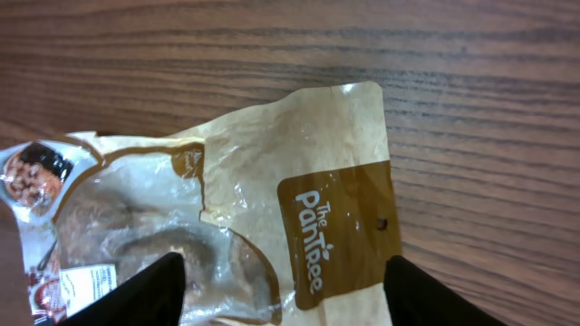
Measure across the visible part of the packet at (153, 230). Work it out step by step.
Real size ≈ 23.0 cm
Opposite edges: (23, 246), (393, 201)
Size in the image = √((393 - 23)² + (246 - 201)²) = 373 px
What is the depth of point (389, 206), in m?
0.165
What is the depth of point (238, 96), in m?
0.173
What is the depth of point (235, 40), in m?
0.169
